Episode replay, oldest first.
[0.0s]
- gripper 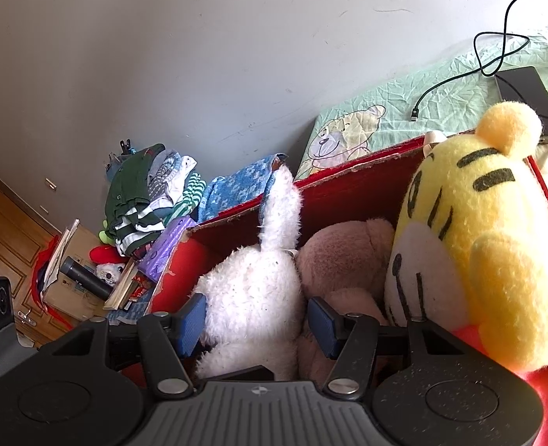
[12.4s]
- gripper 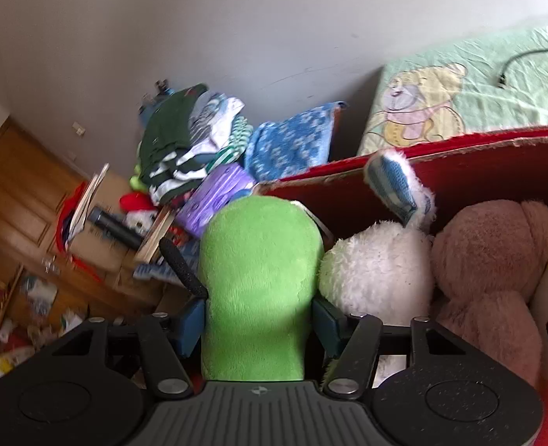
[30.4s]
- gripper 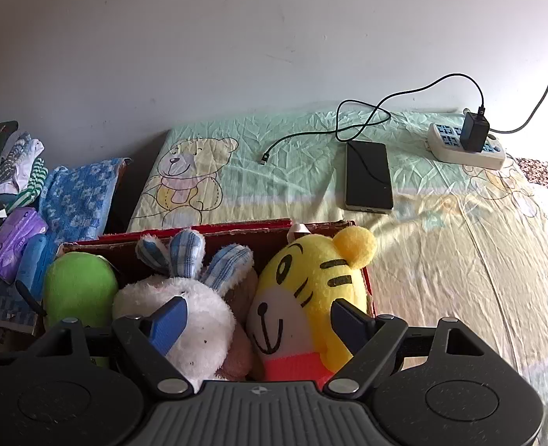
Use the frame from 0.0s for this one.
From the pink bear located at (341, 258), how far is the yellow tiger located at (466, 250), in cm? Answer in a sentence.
distance from the pink bear located at (341, 258) to the yellow tiger located at (466, 250) is roughly 8 cm
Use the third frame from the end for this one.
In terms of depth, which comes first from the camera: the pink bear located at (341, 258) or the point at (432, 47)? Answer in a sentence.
When the pink bear located at (341, 258) and the point at (432, 47) are compared by distance to the camera, the closer is the pink bear located at (341, 258).
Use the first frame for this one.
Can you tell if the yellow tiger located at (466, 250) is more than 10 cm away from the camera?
No
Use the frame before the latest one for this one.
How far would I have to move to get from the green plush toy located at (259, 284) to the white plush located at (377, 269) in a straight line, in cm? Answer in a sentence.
The Euclidean distance from the green plush toy located at (259, 284) to the white plush located at (377, 269) measures 5 cm.
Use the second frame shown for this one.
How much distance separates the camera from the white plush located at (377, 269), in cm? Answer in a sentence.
The estimated depth of the white plush located at (377, 269) from the camera is 12 cm.
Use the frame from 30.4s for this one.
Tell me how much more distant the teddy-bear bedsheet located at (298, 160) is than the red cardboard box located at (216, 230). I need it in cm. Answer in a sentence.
The distance from the camera to the teddy-bear bedsheet located at (298, 160) exceeds that to the red cardboard box located at (216, 230) by 25 cm.
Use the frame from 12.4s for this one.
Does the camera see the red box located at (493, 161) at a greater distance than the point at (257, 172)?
No
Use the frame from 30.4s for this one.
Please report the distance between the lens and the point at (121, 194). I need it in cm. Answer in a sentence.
The point at (121, 194) lies at roughly 70 cm from the camera.
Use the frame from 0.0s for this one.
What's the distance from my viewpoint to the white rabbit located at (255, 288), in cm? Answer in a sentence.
Along the camera's viewing axis, the white rabbit located at (255, 288) is 13 cm out.
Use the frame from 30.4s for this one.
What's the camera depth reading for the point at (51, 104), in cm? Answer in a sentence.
The camera sees the point at (51, 104) at a depth of 52 cm.
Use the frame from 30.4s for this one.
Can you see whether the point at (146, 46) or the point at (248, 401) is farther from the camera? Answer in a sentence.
From the camera's viewpoint, the farther of the point at (146, 46) and the point at (248, 401) is the point at (146, 46).
